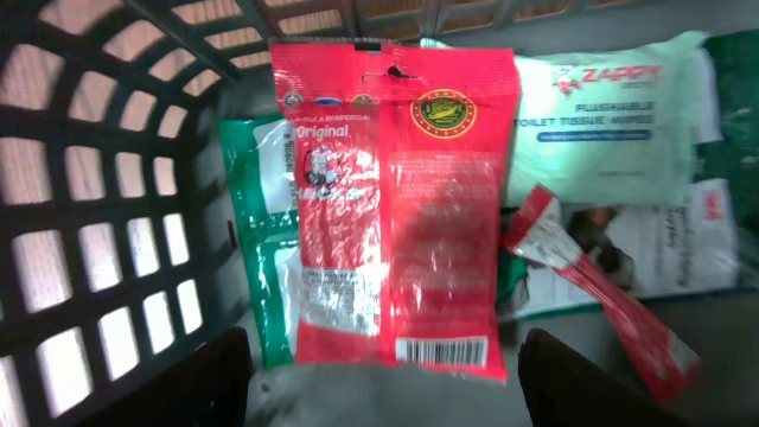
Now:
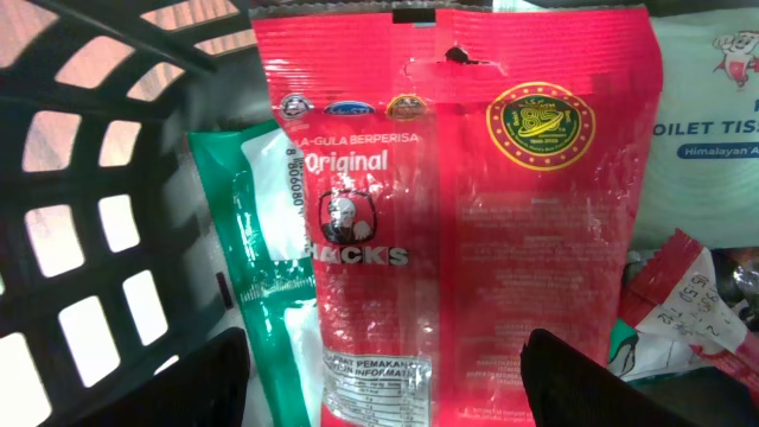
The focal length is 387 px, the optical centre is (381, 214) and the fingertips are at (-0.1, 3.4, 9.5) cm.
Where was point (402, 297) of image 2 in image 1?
[356, 224]
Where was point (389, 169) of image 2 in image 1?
[349, 135]
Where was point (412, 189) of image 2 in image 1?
[362, 148]
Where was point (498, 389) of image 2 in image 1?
[420, 291]
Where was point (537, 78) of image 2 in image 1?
[444, 87]
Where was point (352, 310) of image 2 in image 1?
[323, 234]
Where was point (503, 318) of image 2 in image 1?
[422, 238]
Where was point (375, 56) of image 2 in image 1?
[343, 70]
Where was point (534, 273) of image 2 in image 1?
[440, 206]
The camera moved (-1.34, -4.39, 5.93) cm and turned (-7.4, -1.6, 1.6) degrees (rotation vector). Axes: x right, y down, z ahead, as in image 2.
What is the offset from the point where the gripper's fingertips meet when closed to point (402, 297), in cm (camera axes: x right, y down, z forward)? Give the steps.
Same point in image 1: (356, 224)
Lens distortion: small
Corrected for the turn = (356, 224) rotated by (7.4, 1.6, -1.6) degrees = (366, 174)
Shift in y = 174 − 297 = -123 px
Pixels from centre = 174 − 214 = -40 px
Depth = (focal length × move down − pixels from centre × move ahead) / shift = (387 × (-4.39) − (-40) × 5.93) / (-123) = (-1698.93 − (-237.2)) / (-123) = -1461.73 / (-123) = 11.9 cm
Right of the camera = (x − centre x) × depth / focal length = (402 − 381) × 11.9 / 387 = 0.6 cm
Down from the camera = (y − centre y) × depth / focal length = (297 − 214) × 11.9 / 387 = 2.6 cm
Offset = (right, down, depth) − fingertips = (0.6, 2.6, 11.9) − (-0.1, 3.4, 9.5) = (0.7, -0.8, 2.4) cm
Between the fingers? no
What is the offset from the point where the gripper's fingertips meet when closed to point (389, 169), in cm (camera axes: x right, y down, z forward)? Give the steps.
Same point in image 1: (349, 135)
Lens distortion: small
Corrected for the turn = (349, 135) rotated by (7.4, 1.6, -1.6) degrees = (356, 82)
Shift in y = 82 − 169 = -87 px
Pixels from centre = 82 − 214 = -132 px
Depth = (focal length × move down − pixels from centre × move ahead) / shift = (387 × (-4.39) − (-132) × 5.93) / (-87) = (-1698.93 − (-782.76)) / (-87) = -916.17 / (-87) = 10.5 cm
Right of the camera = (x − centre x) × depth / focal length = (389 − 381) × 10.5 / 387 = 0.2 cm
Down from the camera = (y − centre y) × depth / focal length = (169 − 214) × 10.5 / 387 = -1.2 cm
Offset = (right, down, depth) − fingertips = (0.2, -1.2, 10.5) − (-0.1, 3.4, 9.5) = (0.3, -4.6, 1.0) cm
Between the fingers? no
